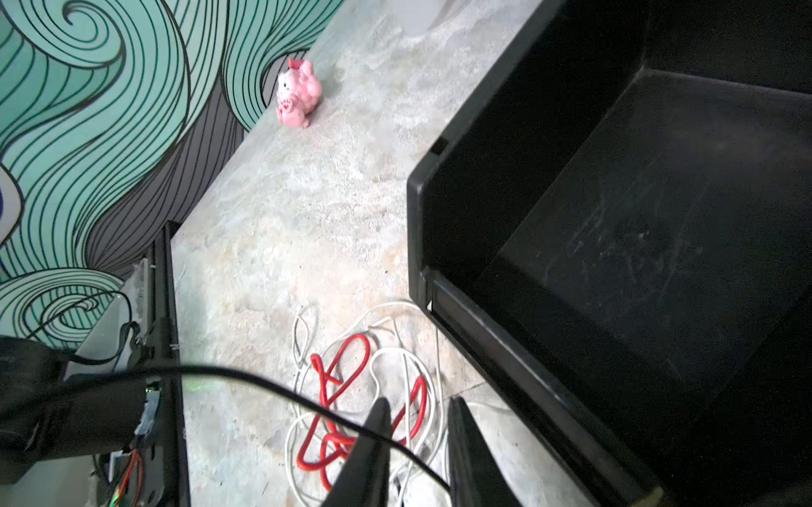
Measured horizontally, which side edge of the photo is a longer distance from the black plastic bin at (610, 187): right or left?
Left
Would a gripper entering from the left border of the photo reach the black plastic bin at (610, 187) sooner than one entering from the right border?
No
